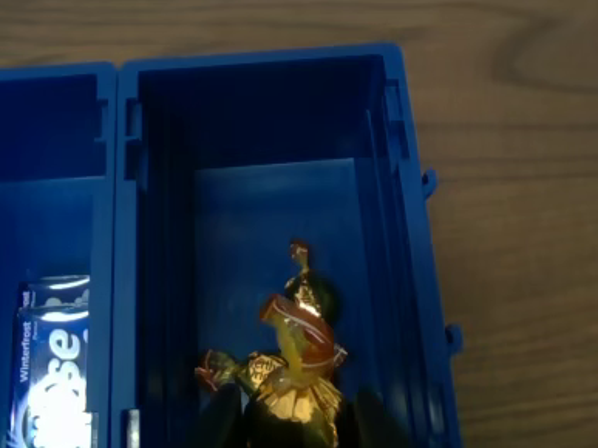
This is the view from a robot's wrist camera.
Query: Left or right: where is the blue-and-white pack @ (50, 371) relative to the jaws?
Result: left
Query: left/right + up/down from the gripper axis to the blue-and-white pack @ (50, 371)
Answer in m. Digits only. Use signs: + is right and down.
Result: (-0.09, 0.05)
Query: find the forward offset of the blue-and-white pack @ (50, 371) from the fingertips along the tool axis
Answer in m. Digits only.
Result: 0.06
